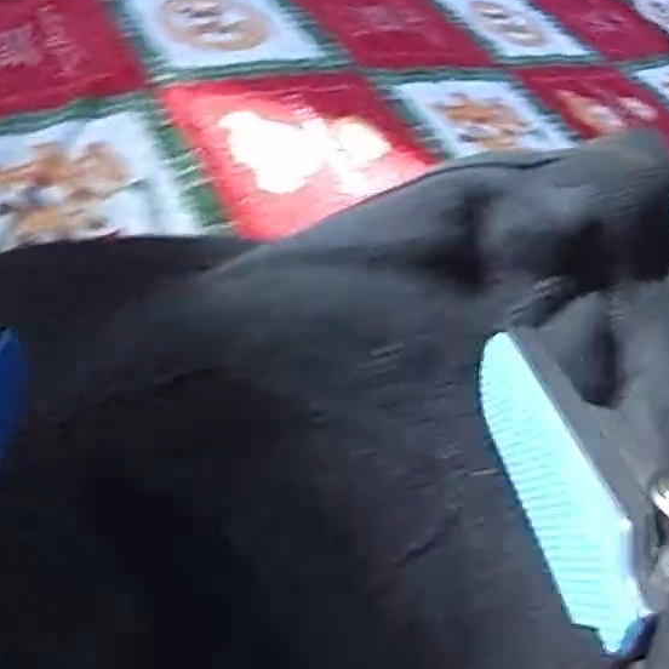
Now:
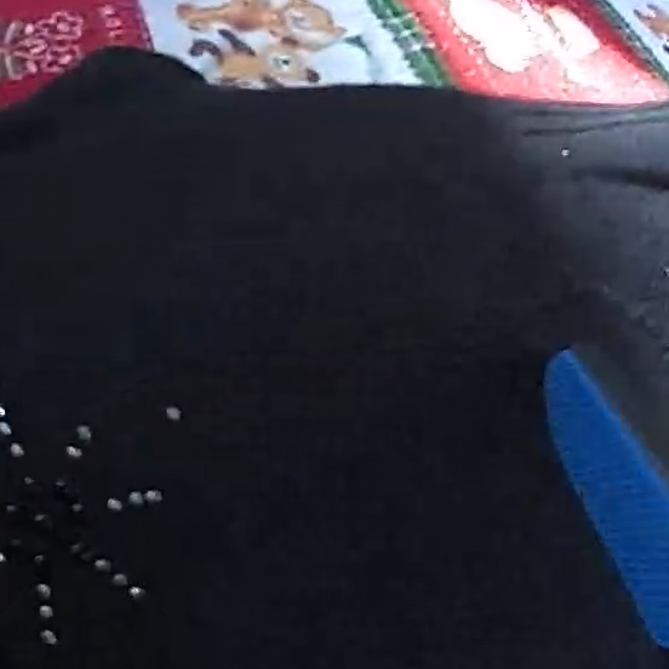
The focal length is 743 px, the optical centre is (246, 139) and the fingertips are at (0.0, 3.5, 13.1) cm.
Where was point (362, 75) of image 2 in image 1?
[137, 219]
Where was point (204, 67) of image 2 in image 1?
[5, 227]
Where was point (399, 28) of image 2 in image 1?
[182, 166]
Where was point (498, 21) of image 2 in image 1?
[280, 143]
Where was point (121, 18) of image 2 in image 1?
out of view
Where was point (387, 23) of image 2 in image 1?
[171, 163]
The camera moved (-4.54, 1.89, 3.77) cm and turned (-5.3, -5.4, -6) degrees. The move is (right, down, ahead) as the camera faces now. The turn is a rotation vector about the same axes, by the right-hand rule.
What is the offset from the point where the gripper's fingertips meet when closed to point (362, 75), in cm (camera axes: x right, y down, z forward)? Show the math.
Same point in image 1: (137, 219)
Lens distortion: small
Corrected for the turn = (137, 219) rotated by (5.3, 5.4, 6) degrees = (204, 142)
Disparity in x = 204 − 362 = -158 px
Pixels from centre = 204 − 246 = -42 px
Depth = (focal length × move right − pixels from centre × move ahead) ÷ disparity = (743 × (-4.54) − (-42) × 3.77) ÷ (-158) = (-3373.22 − (-158.34)) ÷ (-158) = -3214.88 ÷ (-158) = 20.3 cm
Right of the camera = (x − centre x) × depth ÷ focal length = (362 − 246) × 20.3 ÷ 743 = 3.2 cm
Down from the camera = (y − centre y) × depth ÷ focal length = (75 − 139) × 20.3 ÷ 743 = -1.7 cm
Offset = (right, down, depth) − fingertips = (3.2, -1.7, 20.3) − (0.0, 3.5, 13.1) = (3.2, -5.2, 7.2) cm
Between the fingers? no
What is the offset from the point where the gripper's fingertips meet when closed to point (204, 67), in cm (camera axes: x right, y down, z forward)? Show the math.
Same point in image 1: (5, 227)
Lens distortion: too large to triangulate
Depth ≈ 20.0 cm
Right of the camera = (x − centre x) × depth ÷ focal length = (204 − 246) × 20.0 ÷ 743 = -1.1 cm
Down from the camera = (y − centre y) × depth ÷ focal length = (67 − 139) × 20.0 ÷ 743 = -1.9 cm
Offset = (right, down, depth) − fingertips = (-1.1, -1.9, 20.0) − (0.0, 3.5, 13.1) = (-1.1, -5.4, 6.9) cm
Between the fingers? no
